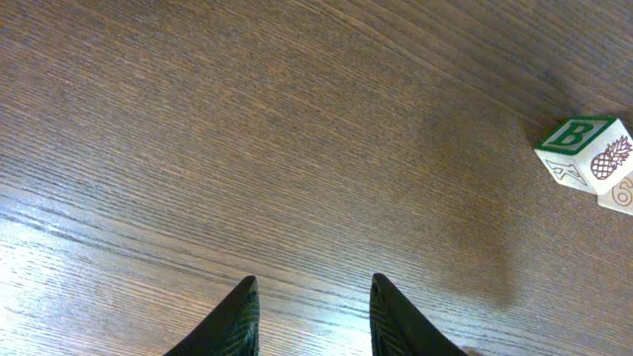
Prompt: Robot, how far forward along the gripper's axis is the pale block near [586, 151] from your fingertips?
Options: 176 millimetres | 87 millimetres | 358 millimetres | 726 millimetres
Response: 87 millimetres

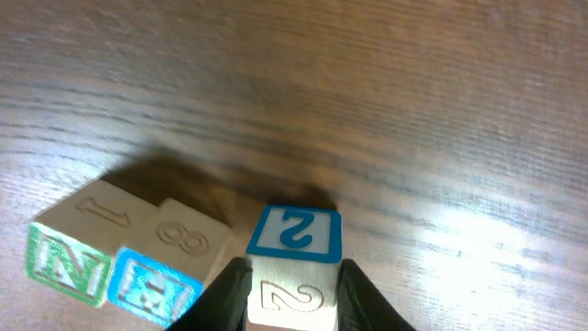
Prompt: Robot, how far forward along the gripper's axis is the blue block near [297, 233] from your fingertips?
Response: 6 millimetres

